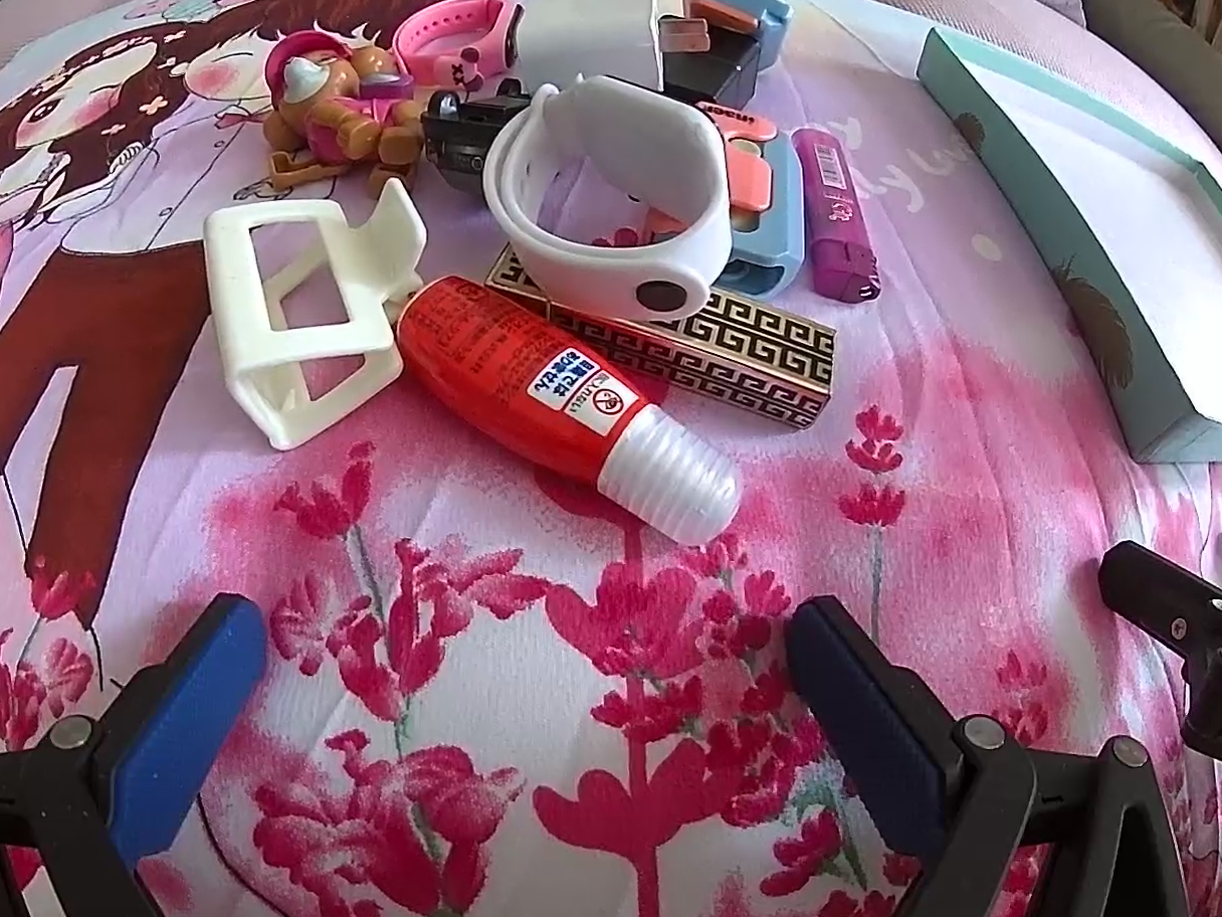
is the brown toy dog down or up from the gold patterned box at x=757, y=357 in the photo? pick one
a: down
b: up
b
Is the red glue bottle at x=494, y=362 to the right of the purple lighter or to the left of it, in the image?
a: left
b: right
a
Moving the red glue bottle horizontally to reach the gold patterned box at x=757, y=357: right or left?
a: left
b: right
b
Express, in the camera's frame, the shift needed to bring the red glue bottle at x=494, y=362 to the location of the brown toy dog at x=322, y=126: left/right, up/down, forward/back.
a: right by 53 mm, up by 76 mm, forward by 43 mm
b: left by 53 mm, down by 76 mm, forward by 43 mm
c: right by 53 mm, down by 76 mm, forward by 43 mm
d: left by 53 mm, up by 76 mm, forward by 43 mm
d
